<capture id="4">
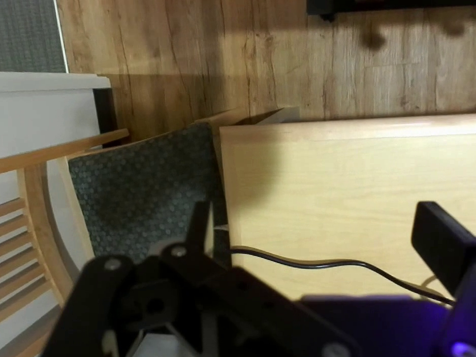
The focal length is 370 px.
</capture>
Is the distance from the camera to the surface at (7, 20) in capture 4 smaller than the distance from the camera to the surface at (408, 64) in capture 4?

No.

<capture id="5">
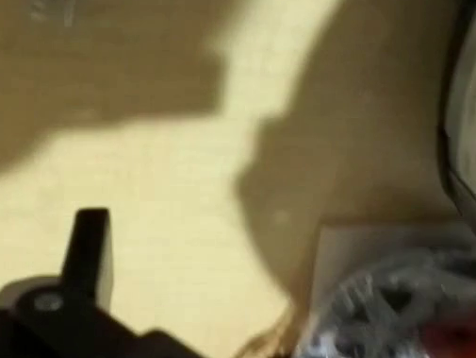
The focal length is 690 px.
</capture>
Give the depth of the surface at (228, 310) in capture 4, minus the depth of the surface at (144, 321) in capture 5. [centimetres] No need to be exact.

-31 cm.

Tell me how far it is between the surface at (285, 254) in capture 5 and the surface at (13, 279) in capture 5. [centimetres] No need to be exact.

15 cm.

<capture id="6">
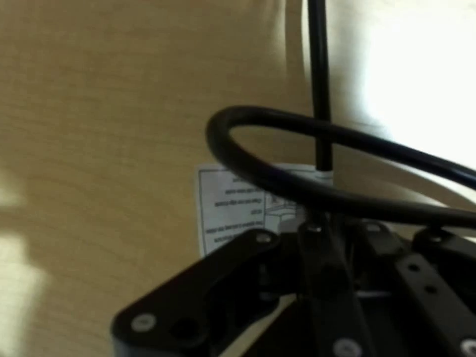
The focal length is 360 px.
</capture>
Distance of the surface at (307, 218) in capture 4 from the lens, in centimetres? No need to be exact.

58 cm.

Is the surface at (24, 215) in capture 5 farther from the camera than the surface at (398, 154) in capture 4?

No.

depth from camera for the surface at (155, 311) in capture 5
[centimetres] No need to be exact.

40 cm.

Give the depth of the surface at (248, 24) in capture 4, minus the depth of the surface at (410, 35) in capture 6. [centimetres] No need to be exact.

104 cm.

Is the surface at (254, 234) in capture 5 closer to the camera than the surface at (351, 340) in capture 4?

No.

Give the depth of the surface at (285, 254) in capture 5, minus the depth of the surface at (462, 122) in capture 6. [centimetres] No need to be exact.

22 cm.

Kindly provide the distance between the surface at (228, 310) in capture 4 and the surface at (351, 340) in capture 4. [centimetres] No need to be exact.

3 cm.

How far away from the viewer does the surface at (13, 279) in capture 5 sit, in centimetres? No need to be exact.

36 cm.

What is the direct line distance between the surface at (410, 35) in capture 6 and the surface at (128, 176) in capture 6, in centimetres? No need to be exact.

15 cm.

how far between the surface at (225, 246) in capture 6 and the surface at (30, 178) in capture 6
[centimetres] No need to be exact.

13 cm.

